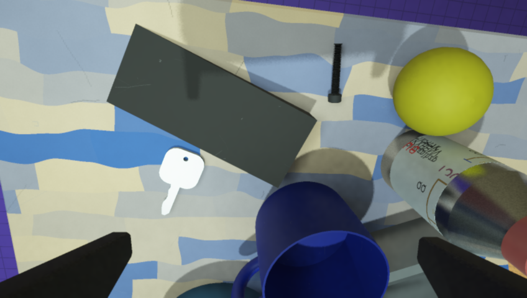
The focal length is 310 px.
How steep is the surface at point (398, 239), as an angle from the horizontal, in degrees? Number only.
90
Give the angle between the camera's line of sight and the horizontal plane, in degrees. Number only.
69
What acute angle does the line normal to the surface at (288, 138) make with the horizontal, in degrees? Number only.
80
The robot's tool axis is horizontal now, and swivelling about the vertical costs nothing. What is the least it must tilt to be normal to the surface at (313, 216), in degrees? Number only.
0
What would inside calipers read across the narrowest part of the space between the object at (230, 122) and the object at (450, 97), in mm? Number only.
52
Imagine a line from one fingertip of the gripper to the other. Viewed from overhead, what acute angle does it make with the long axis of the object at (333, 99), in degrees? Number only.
89
